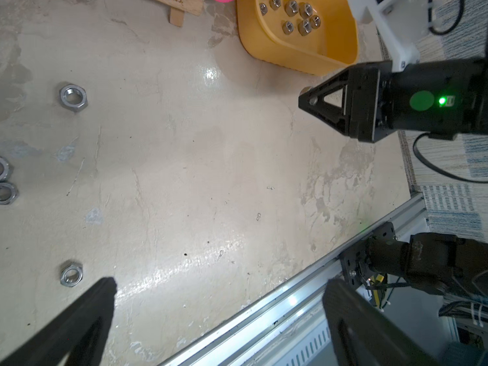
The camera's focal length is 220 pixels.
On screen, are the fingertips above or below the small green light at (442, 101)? below
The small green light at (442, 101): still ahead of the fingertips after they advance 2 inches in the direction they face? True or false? true
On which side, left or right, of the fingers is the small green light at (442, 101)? right
